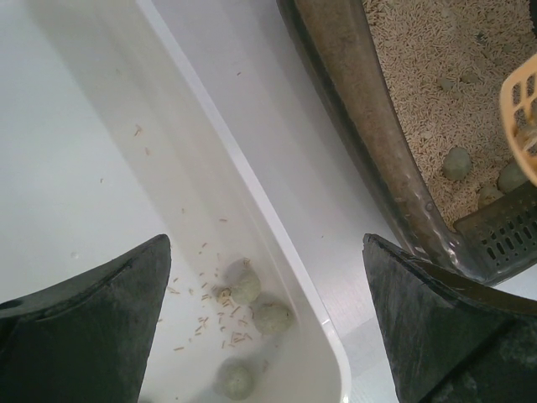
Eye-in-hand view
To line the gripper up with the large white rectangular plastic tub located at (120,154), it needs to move 0.132 meters left.
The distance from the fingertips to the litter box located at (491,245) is 0.236 meters.
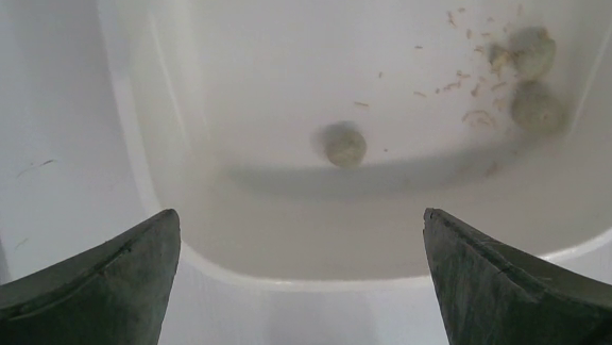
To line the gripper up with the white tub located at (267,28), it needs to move 0.025 meters left.
